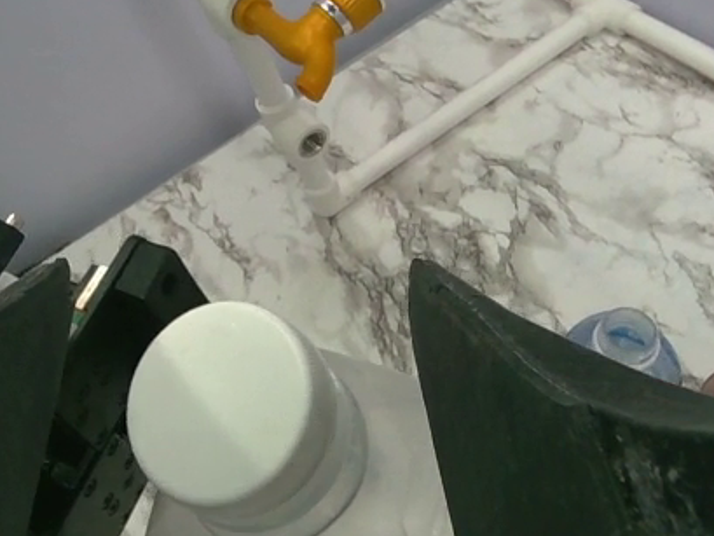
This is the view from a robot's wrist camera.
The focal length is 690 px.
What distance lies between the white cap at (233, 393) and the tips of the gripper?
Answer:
1.0 in, roughly.
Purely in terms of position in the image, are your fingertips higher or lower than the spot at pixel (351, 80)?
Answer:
The fingertips are lower in the image.
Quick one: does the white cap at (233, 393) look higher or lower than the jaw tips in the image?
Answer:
In the image, the white cap at (233, 393) appears lower than the jaw tips.
